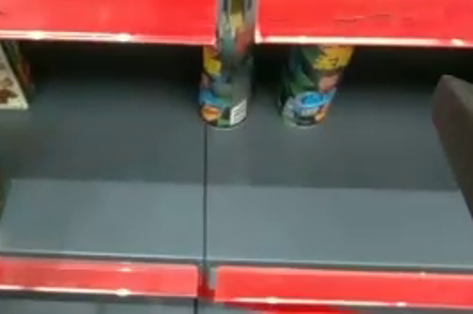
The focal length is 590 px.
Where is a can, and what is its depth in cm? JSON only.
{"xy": [318, 63], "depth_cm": 66.8}
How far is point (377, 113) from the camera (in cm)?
77.0
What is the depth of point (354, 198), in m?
0.699
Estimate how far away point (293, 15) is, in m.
0.312
